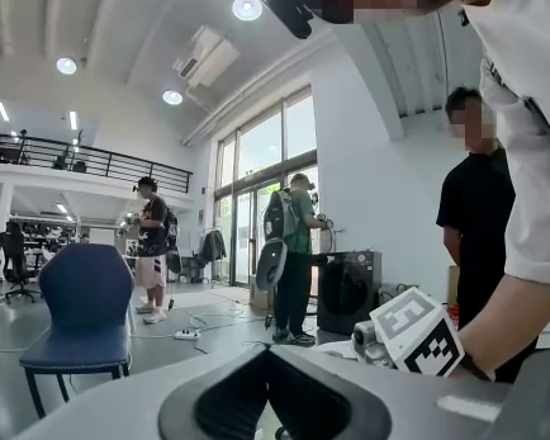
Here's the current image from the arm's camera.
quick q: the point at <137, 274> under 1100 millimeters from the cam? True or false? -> False.
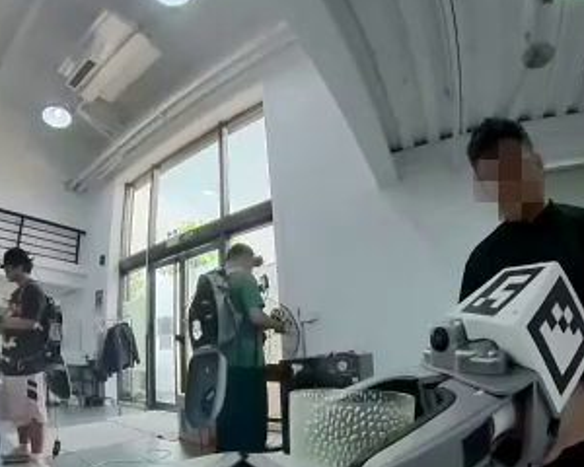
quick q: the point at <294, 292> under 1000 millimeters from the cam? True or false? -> False.
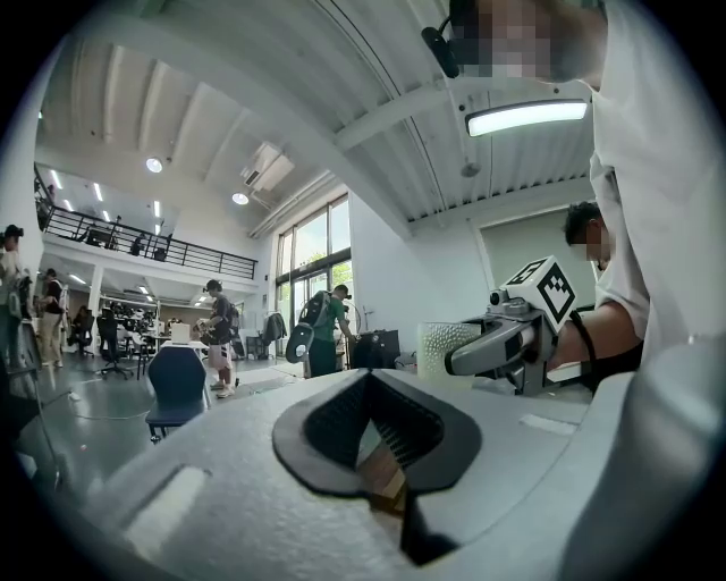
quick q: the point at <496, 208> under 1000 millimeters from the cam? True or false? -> False.
